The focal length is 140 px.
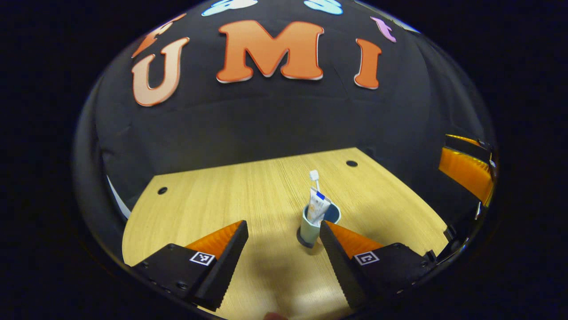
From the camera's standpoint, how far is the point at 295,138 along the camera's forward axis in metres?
0.497

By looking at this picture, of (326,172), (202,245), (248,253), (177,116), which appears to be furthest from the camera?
(326,172)

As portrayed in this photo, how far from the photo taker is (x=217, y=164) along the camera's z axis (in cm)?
49.1

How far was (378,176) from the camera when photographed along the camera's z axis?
449mm

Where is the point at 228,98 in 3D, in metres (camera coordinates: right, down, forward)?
(-0.162, -0.214, 0.356)

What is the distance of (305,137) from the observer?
50.5 centimetres

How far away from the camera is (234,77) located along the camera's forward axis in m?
0.318

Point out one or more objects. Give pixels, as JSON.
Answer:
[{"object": "cup", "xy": [309, 226]}]

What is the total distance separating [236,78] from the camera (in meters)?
0.322

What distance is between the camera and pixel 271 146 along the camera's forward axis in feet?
1.629

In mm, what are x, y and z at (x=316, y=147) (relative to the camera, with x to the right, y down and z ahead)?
(131, -67, 548)

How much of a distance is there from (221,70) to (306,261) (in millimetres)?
578

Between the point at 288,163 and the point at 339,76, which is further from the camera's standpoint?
the point at 288,163

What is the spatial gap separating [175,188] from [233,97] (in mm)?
422

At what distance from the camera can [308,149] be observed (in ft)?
1.785

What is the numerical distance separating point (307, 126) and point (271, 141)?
138 millimetres

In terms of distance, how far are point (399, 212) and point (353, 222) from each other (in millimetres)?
174

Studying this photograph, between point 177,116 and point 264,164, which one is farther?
point 264,164
